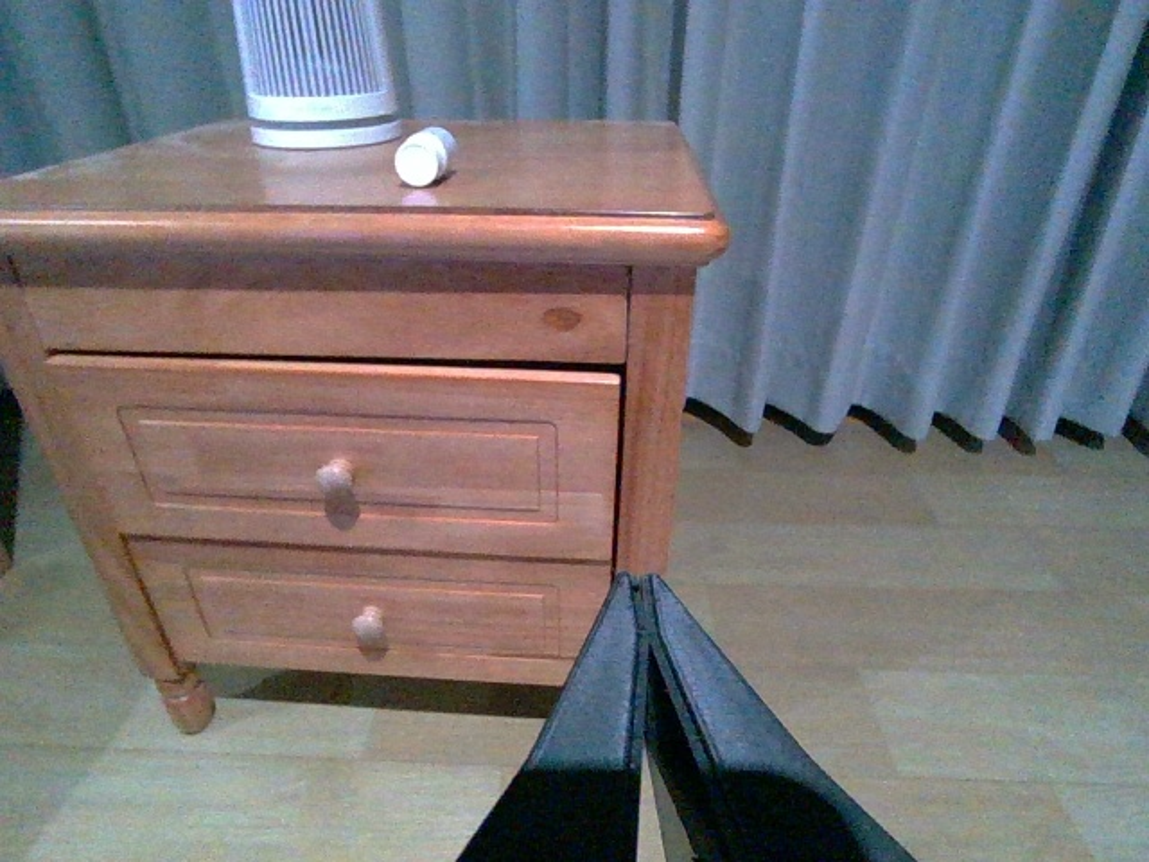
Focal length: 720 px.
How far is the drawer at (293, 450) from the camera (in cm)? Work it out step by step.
Actual span ≈ 37.3 cm
Endpoints: (83, 440), (615, 467)
Span in pixels = sqrt((615 - 83)^2 + (467 - 440)^2) = 533 px
Depth = focal length * actual span / span in pixels = 720 * 37.3 / 533 = 50.4 cm
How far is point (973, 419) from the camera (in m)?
1.099
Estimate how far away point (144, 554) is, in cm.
55.6
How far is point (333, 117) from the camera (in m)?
0.589
